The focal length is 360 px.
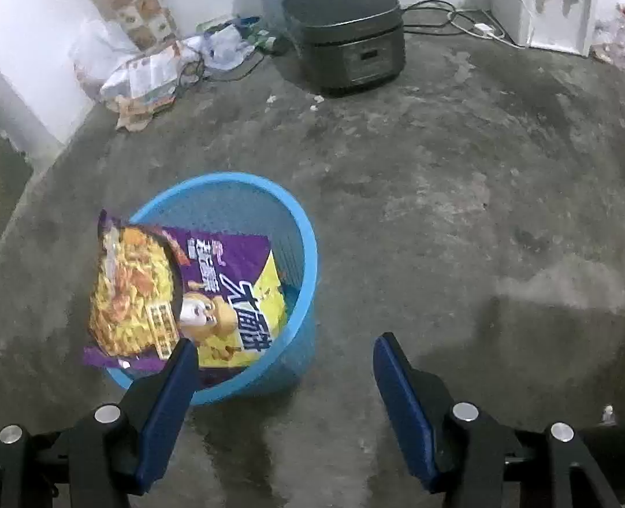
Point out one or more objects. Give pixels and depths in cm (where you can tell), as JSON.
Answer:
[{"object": "basket", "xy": [293, 245]}, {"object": "black rice cooker", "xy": [345, 34], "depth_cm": 59.1}, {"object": "purple noodle packet", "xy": [178, 297], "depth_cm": 31.9}, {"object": "water dispenser", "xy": [542, 2]}]

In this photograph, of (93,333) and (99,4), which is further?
(99,4)

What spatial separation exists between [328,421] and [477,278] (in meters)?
0.29

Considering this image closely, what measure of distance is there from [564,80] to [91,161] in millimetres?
1332

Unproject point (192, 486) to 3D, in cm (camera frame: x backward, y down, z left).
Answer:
(-40.2, 33.4, 16.6)

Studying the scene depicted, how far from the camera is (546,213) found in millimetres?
498

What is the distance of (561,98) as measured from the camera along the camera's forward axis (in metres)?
0.63

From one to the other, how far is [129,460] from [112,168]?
925 mm

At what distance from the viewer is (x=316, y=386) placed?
0.45 metres

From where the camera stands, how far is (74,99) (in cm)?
98.5

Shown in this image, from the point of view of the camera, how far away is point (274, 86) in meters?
0.81

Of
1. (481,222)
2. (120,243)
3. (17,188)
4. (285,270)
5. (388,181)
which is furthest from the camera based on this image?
(17,188)

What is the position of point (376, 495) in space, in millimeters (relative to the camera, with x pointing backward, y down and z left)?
(-361, 300, -86)

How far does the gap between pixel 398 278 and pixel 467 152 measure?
290 mm

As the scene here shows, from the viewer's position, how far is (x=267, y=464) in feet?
1.33

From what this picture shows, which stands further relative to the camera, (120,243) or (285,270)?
(285,270)

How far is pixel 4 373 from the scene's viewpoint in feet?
1.83

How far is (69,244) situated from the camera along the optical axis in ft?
2.30
